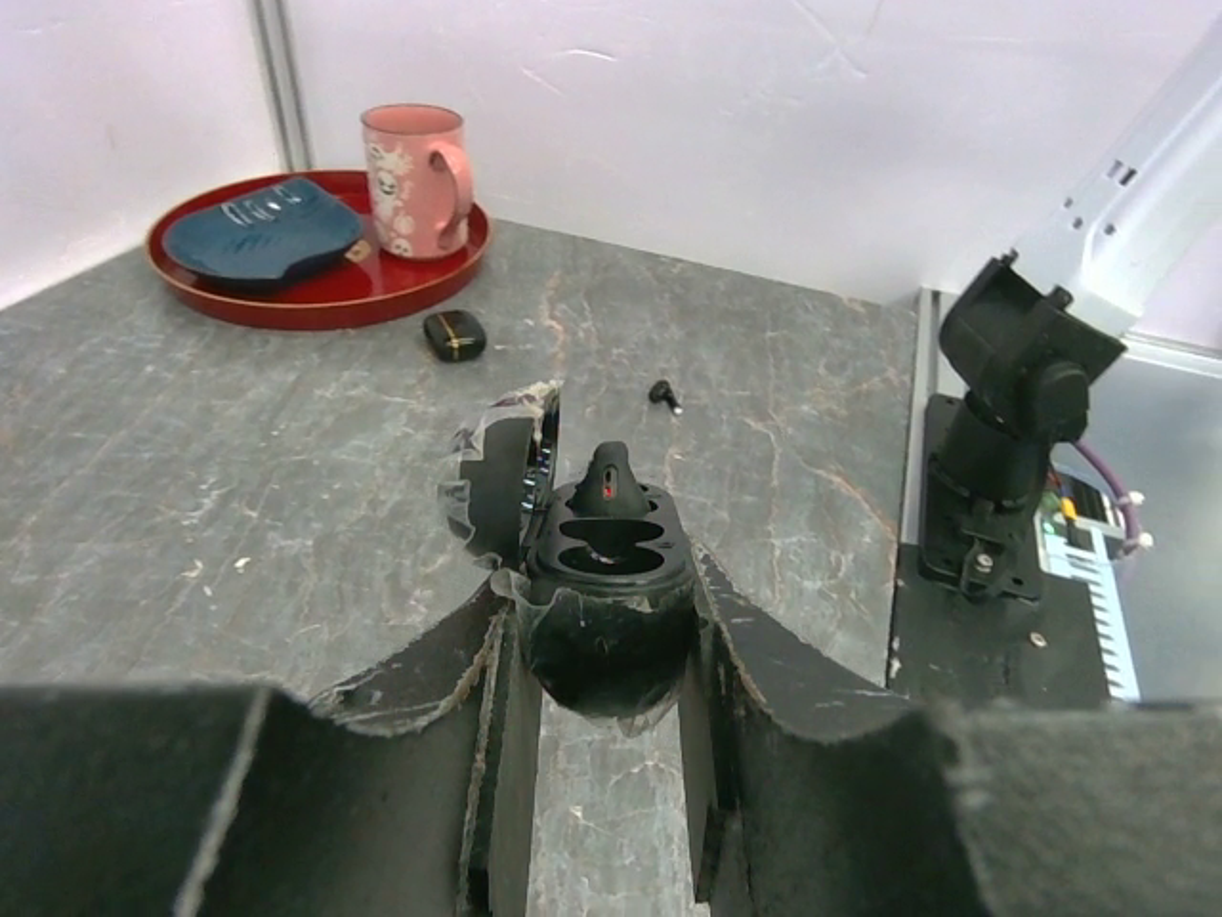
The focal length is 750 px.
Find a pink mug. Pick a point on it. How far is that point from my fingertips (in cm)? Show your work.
Where the fingertips would meet: pixel (613, 554), depth ≈ 14.9 cm
Pink mug: pixel (417, 163), depth ≈ 63.5 cm
Ahead = object depth - fingertip depth = 63.5 - 14.9 = 48.6 cm
Right of the fingertips ≈ -17.3 cm
Down from the fingertips ≈ -27.2 cm
Straight-line distance = √(ahead² + right² + down²) = √(48.6² + (-17.3)² + (-27.2)²) = 58.3 cm
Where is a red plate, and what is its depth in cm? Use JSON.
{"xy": [379, 287], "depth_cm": 65.9}
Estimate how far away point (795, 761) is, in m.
0.044
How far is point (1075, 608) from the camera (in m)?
0.432
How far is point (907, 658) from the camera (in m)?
0.401
